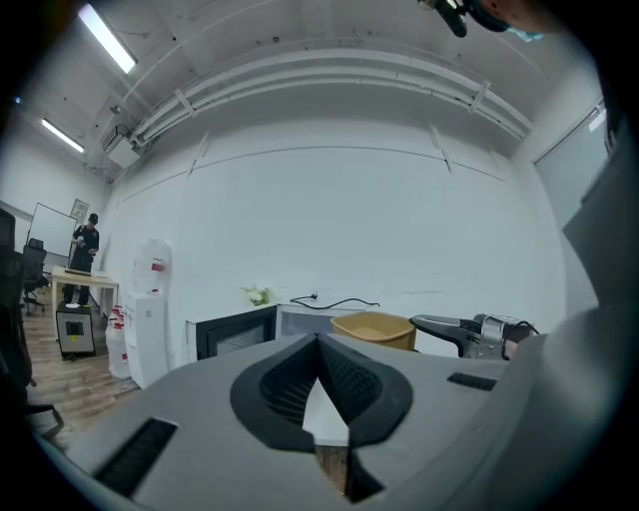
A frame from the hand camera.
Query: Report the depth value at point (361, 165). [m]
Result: 1.111 m
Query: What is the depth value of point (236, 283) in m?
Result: 0.998 m
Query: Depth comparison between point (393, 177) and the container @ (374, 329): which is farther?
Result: point (393, 177)
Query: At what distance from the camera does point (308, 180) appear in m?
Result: 1.120 m
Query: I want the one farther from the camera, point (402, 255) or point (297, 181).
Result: point (297, 181)
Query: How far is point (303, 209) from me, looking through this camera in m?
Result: 1.069 m
